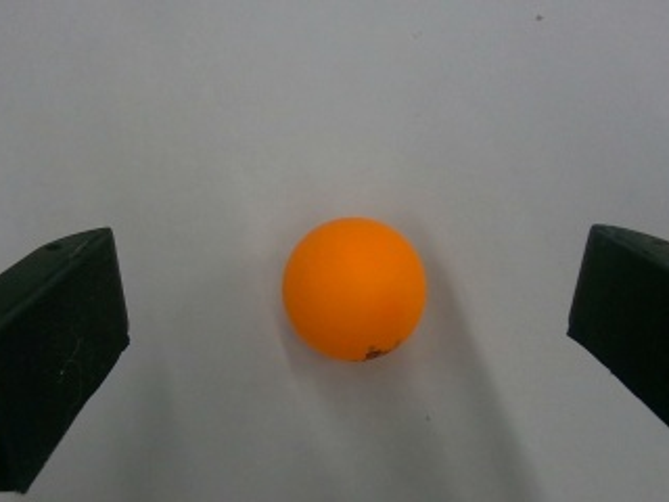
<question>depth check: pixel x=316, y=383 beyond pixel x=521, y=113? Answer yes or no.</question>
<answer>No.</answer>
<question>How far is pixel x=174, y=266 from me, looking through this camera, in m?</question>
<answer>About 0.151 metres from the camera.</answer>
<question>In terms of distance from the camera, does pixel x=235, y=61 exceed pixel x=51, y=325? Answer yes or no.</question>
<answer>Yes.</answer>
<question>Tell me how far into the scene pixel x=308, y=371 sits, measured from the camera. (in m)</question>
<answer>I'd say 0.143 metres.</answer>
